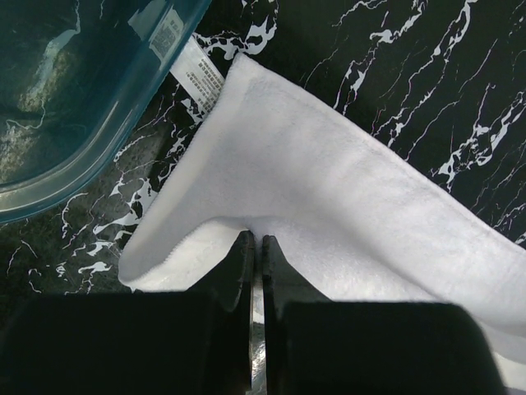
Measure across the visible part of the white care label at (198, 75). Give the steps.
Actual size ≈ 2.6 cm
Endpoints: (182, 87), (213, 65)
Size in the image = √((213 − 182)² + (87 − 65)²) = 38 px
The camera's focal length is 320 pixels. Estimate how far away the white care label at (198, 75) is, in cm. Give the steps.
Depth = focal length × actual size ÷ size in the image = 320 × 2.6 ÷ 38 = 21.9 cm
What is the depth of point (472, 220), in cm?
39.0
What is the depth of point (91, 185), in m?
0.225
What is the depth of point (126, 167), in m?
0.228
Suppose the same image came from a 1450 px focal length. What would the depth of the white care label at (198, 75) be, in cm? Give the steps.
Depth = focal length × actual size ÷ size in the image = 1450 × 2.6 ÷ 38 = 99.2 cm
